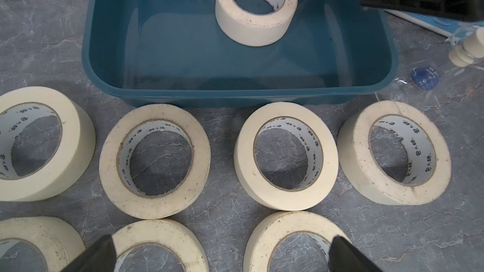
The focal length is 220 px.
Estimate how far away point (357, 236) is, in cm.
25.6
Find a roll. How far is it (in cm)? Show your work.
Position in the image: (422, 185)
Opposite edges: (351, 183), (438, 130)
Size in the image = sqrt((438 - 351)^2 + (183 - 130)^2) = 102 px
Actual size: about 12.2 cm
Distance = focal length * actual size / size in the image = 220 * 12.2 / 102 = 26.3 cm
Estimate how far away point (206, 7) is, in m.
0.339
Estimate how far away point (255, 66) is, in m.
0.314
